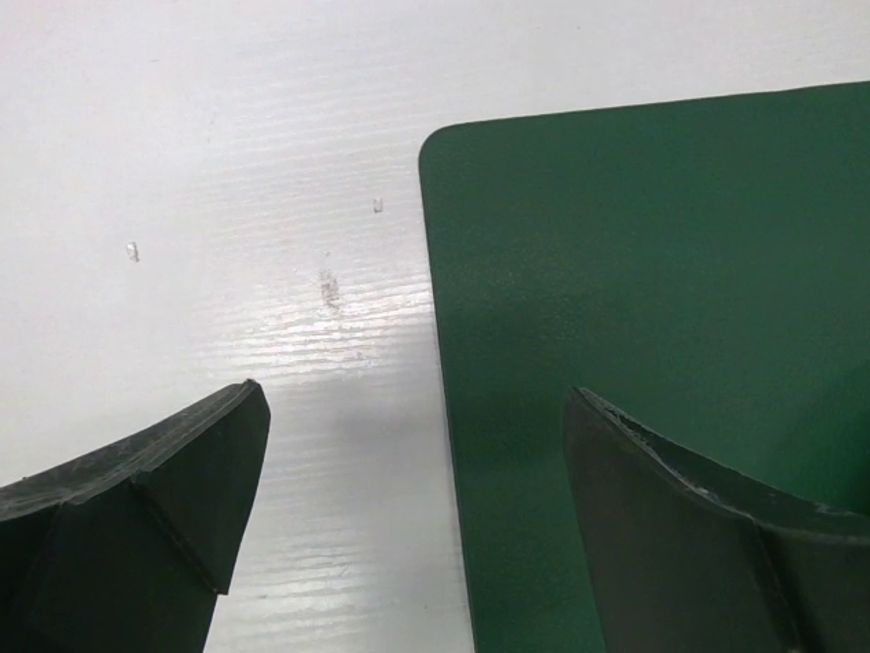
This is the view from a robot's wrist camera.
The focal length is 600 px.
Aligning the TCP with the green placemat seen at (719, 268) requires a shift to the right.
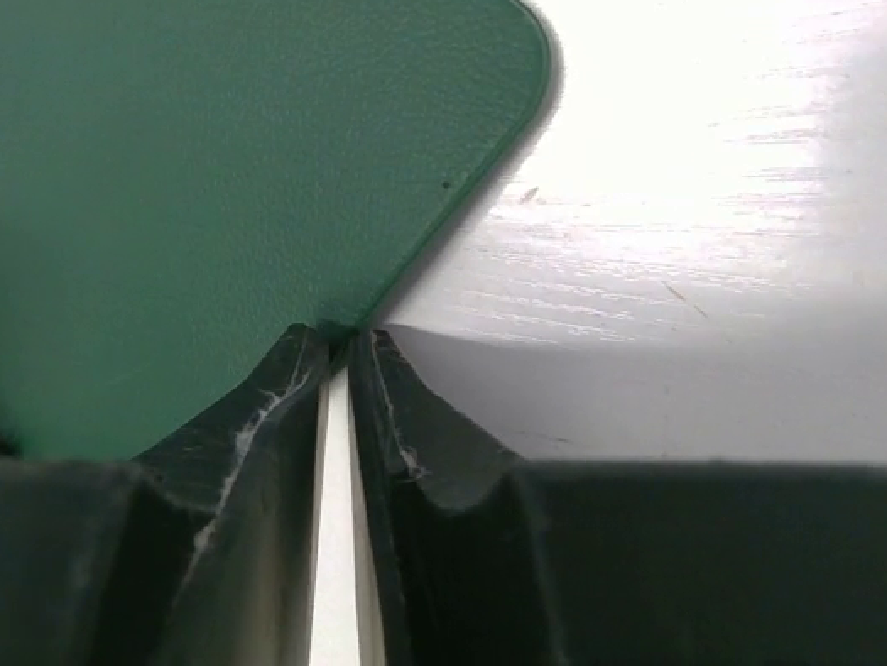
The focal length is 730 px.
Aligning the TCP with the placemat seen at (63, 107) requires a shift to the left.
